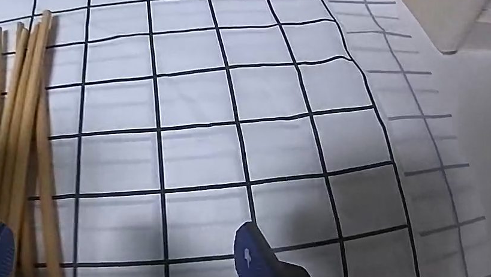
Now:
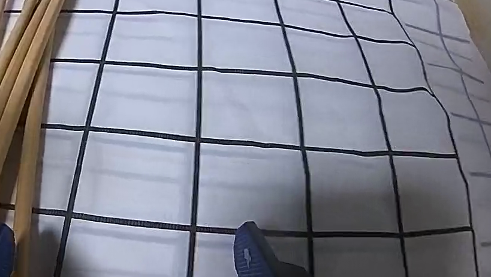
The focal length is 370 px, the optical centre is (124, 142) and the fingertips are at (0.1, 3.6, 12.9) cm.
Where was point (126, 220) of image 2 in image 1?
[117, 193]
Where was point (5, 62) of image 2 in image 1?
[13, 95]
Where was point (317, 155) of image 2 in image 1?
[251, 125]
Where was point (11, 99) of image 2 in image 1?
[23, 122]
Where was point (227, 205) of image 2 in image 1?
[187, 171]
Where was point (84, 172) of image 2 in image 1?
[82, 165]
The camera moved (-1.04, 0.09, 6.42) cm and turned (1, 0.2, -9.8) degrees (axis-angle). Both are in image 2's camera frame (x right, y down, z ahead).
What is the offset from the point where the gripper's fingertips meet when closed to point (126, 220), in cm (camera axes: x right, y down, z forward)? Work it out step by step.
Same point in image 1: (117, 193)
Lens distortion: too large to triangulate
Depth ≈ 13.7 cm
Right of the camera = (x - centre x) × depth / focal length = (126 - 124) × 13.7 / 370 = 0.1 cm
Down from the camera = (y - centre y) × depth / focal length = (220 - 142) × 13.7 / 370 = 2.9 cm
From the fingertips = (right, down, depth) - fingertips = (0.1, 2.9, 13.7) - (0.1, 3.6, 12.9) = (0.0, -0.7, 0.8) cm
Between the fingers? maybe
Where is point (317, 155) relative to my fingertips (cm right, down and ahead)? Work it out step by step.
Same point in image 1: (251, 125)
Lens distortion: too large to triangulate
Depth ≈ 14.5 cm
Right of the camera ≈ 8.4 cm
Down from the camera ≈ 0.5 cm
From the fingertips = (right, down, depth) - fingertips = (8.4, 0.5, 14.5) - (0.1, 3.6, 12.9) = (8.3, -3.1, 1.6) cm
Between the fingers? no
